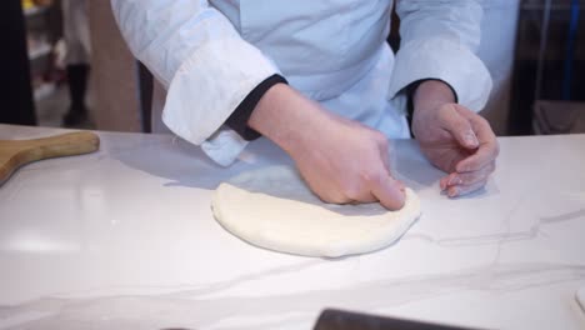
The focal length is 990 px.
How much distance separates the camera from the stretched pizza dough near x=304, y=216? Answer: 113.1 cm, roughly.
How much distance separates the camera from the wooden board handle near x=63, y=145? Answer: 131.1 cm, roughly.
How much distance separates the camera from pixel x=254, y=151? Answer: 135.3 cm, roughly.
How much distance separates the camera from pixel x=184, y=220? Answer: 112.8 cm, roughly.
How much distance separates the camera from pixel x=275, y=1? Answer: 131.5 cm, roughly.
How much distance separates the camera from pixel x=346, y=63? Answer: 142.3 cm, roughly.
